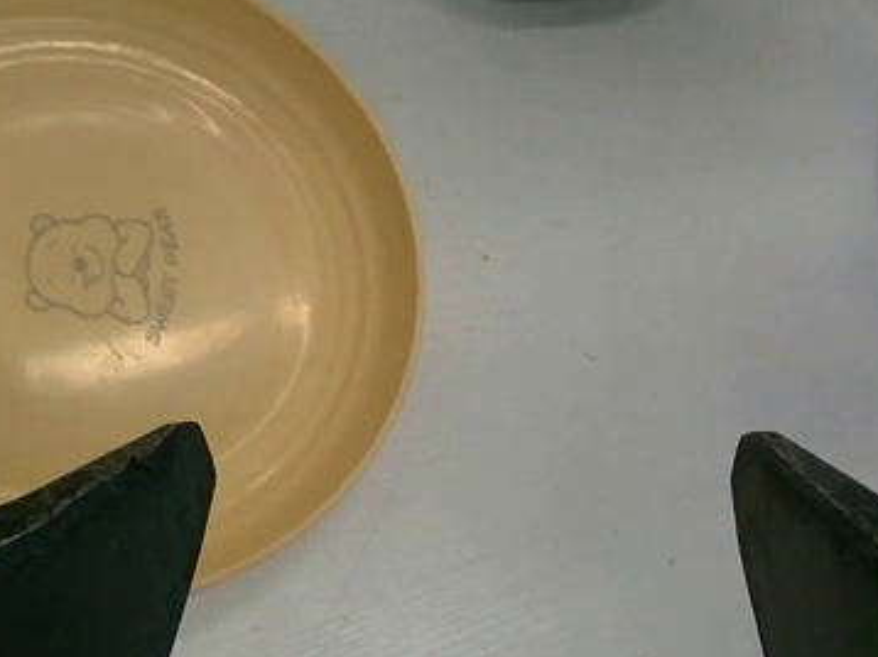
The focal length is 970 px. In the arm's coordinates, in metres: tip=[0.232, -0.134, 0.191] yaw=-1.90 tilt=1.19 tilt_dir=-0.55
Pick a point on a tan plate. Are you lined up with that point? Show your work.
Tan plate: pixel (64, 204)
Going straight down, the gripper lands at: (212, 518)
Offset right in the picture: about -0.052 m
Offset up in the picture: about 0.094 m
Picture right, in the arm's axes = (cos(yaw), sin(yaw)) = (cos(-1.90), sin(-1.90)) = (-0.323, -0.946)
Picture up, in the arm's axes = (-sin(yaw), cos(yaw)) = (0.946, -0.323)
Move = offset right * picture right + offset up * picture up = -0.052 * (-0.323, -0.946) + 0.094 * (0.946, -0.323) = (0.106, 0.019) m
New position = tip + move = (0.232, -0.134) + (0.106, 0.019) = (0.338, -0.115) m
Length of the move = sqrt(0.106^2 + 0.019^2) = 0.108 m
Lined up (within 0.02 m)? 0.108 >= 0.02, so no
